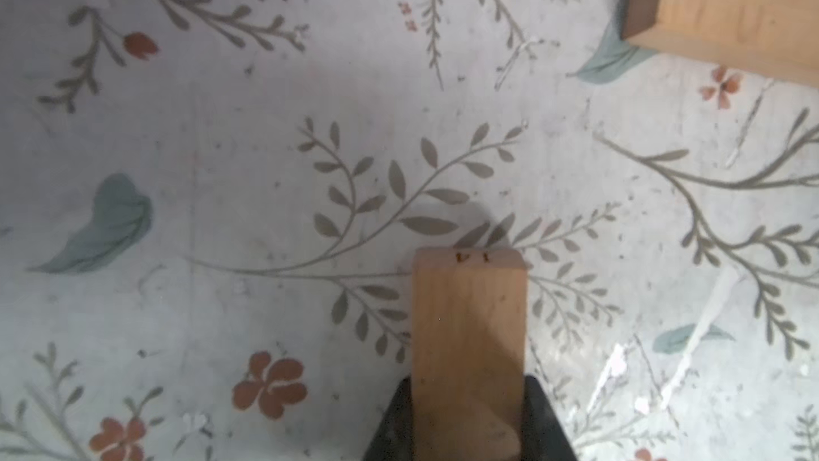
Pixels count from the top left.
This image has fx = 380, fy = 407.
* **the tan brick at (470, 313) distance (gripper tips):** 1 in
